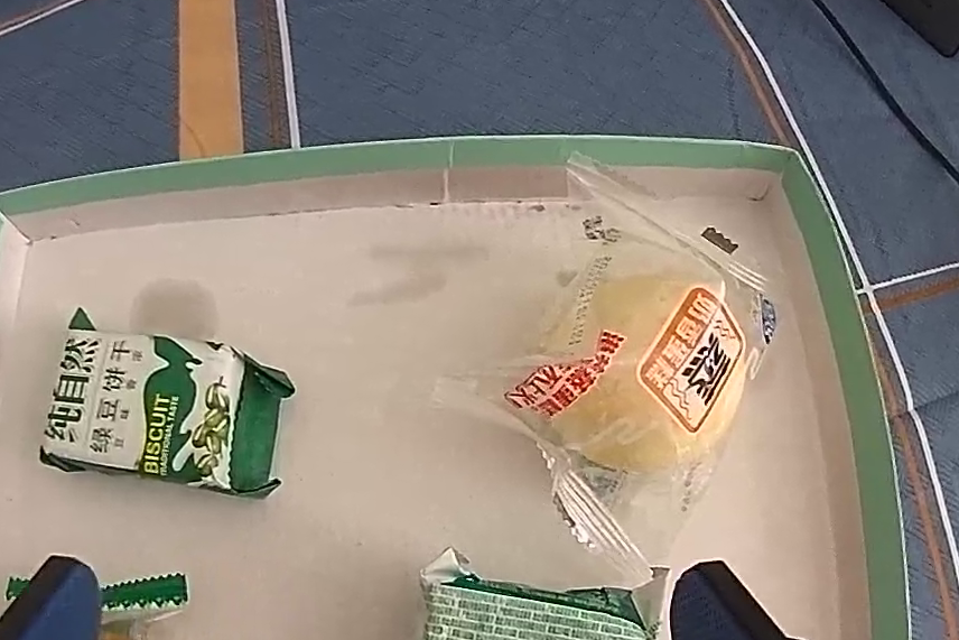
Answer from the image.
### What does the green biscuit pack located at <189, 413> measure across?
Something like 3.9cm.

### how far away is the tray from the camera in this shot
I'd estimate 22.3cm.

